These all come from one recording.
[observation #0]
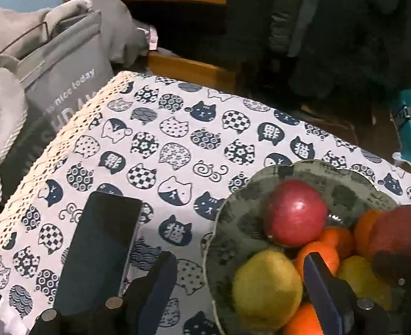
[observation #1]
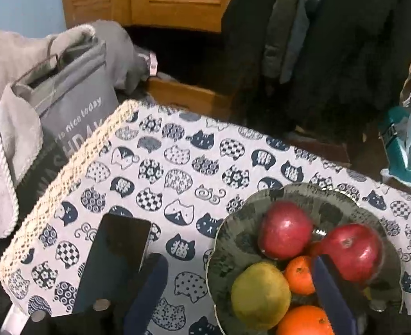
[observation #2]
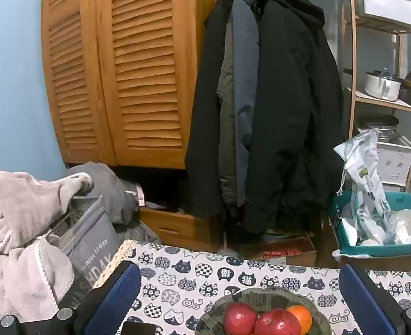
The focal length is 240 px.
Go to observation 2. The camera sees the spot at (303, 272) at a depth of 18.1 in.
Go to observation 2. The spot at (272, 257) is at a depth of 32.3 in.
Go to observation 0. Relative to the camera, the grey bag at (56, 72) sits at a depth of 12.7 in.
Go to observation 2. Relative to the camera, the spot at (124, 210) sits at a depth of 33.4 in.
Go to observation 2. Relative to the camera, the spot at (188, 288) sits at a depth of 19.0 in.
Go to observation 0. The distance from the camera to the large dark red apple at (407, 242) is 4.7 in.
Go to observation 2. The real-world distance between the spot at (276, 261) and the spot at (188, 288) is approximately 16.4 in.
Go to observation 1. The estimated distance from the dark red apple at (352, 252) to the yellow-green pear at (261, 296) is 3.7 in.
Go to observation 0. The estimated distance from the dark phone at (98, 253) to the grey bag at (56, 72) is 11.7 in.
